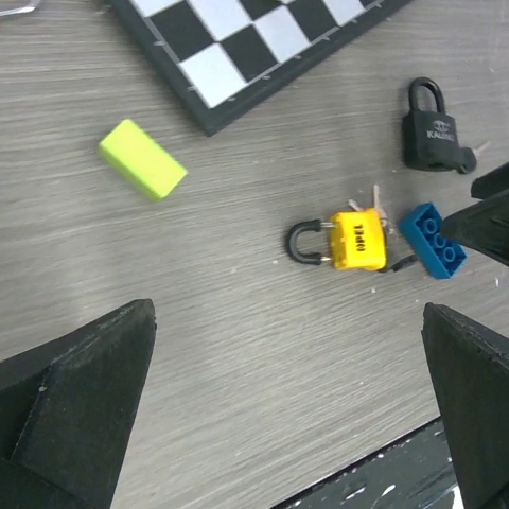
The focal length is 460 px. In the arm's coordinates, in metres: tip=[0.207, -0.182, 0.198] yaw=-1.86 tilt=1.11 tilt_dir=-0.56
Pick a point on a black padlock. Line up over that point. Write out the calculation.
Black padlock: pixel (435, 153)
Spot straight below the gripper: (161, 324)
Gap right in the picture ≈ 0.228 m
Gap up in the picture ≈ 0.153 m
Picture right, in the arm's axes = (cos(yaw), sin(yaw)) = (cos(-1.86), sin(-1.86)) = (-0.285, -0.958)
Picture up, in the arm's axes = (-sin(yaw), cos(yaw)) = (0.958, -0.285)
Move = gap right × picture right + gap up × picture up = 0.228 × (-0.285, -0.958) + 0.153 × (0.958, -0.285) = (0.082, -0.262) m
Target = tip + move = (0.207, -0.182) + (0.082, -0.262) = (0.289, -0.444) m
Distance to move = √(0.082² + (-0.262)²) = 0.275 m
Already lined up (within 0.02 m)? 0.275 ≥ 0.02, so no
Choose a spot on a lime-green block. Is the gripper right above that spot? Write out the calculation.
Lime-green block: pixel (132, 151)
Spot straight below the gripper: (161, 324)
Gap right in the picture ≈ -0.029 m
Gap up in the picture ≈ 0.106 m
Picture right, in the arm's axes = (cos(yaw), sin(yaw)) = (cos(-1.86), sin(-1.86)) = (-0.285, -0.958)
Picture up, in the arm's axes = (-sin(yaw), cos(yaw)) = (0.958, -0.285)
Move = gap right × picture right + gap up × picture up = -0.029 × (-0.285, -0.958) + 0.106 × (0.958, -0.285) = (0.110, -0.002) m
Target = tip + move = (0.207, -0.182) + (0.110, -0.002) = (0.317, -0.184) m
Distance to move = √(0.110² + (-0.002)²) = 0.110 m
Lined up (within 0.02 m)? 0.110 ≥ 0.02, so no
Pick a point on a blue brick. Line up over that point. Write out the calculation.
Blue brick: pixel (440, 253)
Spot straight below the gripper: (161, 324)
Gap right in the picture ≈ 0.238 m
Gap up in the picture ≈ 0.063 m
Picture right, in the arm's axes = (cos(yaw), sin(yaw)) = (cos(-1.86), sin(-1.86)) = (-0.285, -0.958)
Picture up, in the arm's axes = (-sin(yaw), cos(yaw)) = (0.958, -0.285)
Move = gap right × picture right + gap up × picture up = 0.238 × (-0.285, -0.958) + 0.063 × (0.958, -0.285) = (-0.007, -0.246) m
Target = tip + move = (0.207, -0.182) + (-0.007, -0.246) = (0.200, -0.428) m
Distance to move = √((-0.007)² + (-0.246)²) = 0.246 m
Already lined up (within 0.02 m)? 0.246 ≥ 0.02, so no
